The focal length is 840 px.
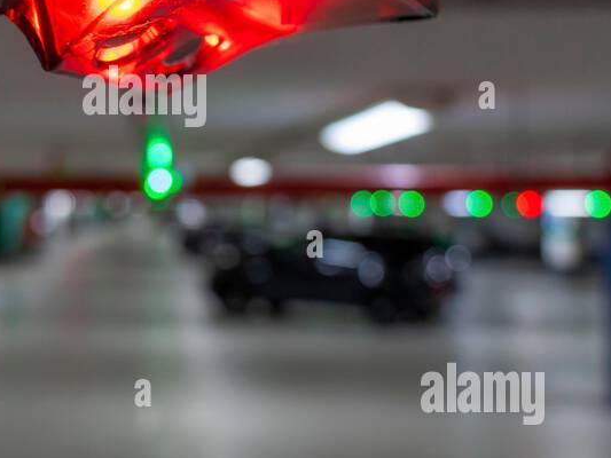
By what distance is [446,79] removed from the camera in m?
5.93

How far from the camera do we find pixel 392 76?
576cm

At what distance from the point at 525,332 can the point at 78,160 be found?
8196 millimetres

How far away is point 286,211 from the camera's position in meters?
38.7

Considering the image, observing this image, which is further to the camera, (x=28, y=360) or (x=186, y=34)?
(x=28, y=360)

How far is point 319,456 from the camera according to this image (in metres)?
7.12

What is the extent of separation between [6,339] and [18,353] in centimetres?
117

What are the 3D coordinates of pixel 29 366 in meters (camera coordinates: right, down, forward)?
(-3.35, 1.70, 9.94)

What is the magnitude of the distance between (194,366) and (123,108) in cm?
932

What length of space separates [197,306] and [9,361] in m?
6.73

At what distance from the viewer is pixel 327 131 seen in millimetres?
8468

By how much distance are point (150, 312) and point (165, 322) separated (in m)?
1.32

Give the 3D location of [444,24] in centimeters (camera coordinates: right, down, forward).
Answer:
(67, -102, 429)

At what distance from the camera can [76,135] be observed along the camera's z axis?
952cm

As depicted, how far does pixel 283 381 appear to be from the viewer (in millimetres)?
9918

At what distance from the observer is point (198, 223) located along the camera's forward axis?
126ft

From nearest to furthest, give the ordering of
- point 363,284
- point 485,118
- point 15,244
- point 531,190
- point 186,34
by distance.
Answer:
point 186,34 < point 485,118 < point 531,190 < point 363,284 < point 15,244

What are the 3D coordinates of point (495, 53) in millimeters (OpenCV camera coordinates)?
(1073, -1026, 5058)

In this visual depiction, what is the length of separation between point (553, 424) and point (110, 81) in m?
8.02

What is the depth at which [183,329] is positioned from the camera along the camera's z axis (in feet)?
44.9

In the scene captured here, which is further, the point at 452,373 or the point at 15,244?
the point at 15,244

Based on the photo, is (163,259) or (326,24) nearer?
(326,24)

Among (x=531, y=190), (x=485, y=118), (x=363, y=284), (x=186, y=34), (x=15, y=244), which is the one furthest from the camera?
(x=15, y=244)
